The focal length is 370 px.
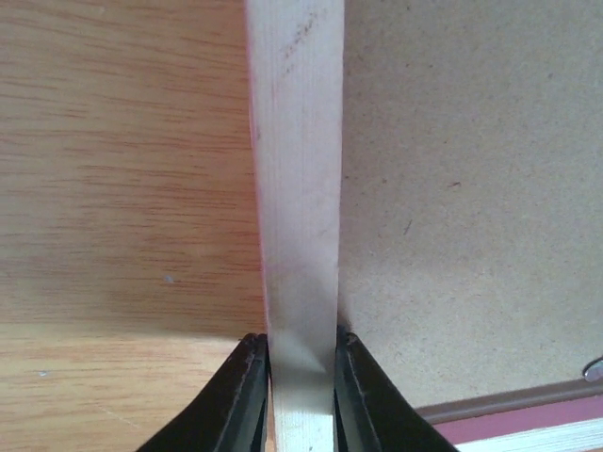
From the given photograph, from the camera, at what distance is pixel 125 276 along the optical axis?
0.089 metres

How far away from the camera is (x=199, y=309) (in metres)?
0.096

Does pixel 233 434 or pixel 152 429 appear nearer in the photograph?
pixel 233 434

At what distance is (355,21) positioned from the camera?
75mm

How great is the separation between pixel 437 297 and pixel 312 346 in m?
0.042

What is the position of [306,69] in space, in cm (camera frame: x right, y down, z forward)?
(0.1, -2.7, 6.5)

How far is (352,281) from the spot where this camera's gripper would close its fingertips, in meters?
0.023

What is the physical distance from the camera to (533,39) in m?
0.082

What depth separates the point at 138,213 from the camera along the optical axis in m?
0.084

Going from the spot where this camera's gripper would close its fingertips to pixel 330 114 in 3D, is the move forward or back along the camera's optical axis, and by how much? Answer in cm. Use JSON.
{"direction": "back", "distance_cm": 2.7}

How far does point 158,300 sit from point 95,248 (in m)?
0.020

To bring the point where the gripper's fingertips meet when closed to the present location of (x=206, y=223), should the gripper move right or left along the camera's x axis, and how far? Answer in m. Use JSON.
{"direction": "left", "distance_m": 0.022}

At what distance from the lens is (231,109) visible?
0.078 metres

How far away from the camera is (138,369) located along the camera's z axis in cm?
10.0

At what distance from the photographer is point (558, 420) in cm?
12.9

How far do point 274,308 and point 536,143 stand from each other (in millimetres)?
76

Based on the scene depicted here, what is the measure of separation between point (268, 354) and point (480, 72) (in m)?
0.081

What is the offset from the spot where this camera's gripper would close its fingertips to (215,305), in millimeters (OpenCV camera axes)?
(-22, -12, 1)

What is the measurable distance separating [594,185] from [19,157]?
14.0cm

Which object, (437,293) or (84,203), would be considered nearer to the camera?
(84,203)

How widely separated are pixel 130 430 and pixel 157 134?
3.48 inches

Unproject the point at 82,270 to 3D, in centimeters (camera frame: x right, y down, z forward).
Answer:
(-5.1, 1.1, 8.7)

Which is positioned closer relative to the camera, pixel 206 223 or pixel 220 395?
pixel 220 395

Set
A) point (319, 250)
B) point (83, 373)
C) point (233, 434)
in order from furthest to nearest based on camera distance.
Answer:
point (83, 373), point (319, 250), point (233, 434)

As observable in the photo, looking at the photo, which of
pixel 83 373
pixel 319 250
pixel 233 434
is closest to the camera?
pixel 233 434

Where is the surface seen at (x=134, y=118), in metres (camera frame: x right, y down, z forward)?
(-0.034, -0.022, 0.076)

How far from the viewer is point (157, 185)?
82mm
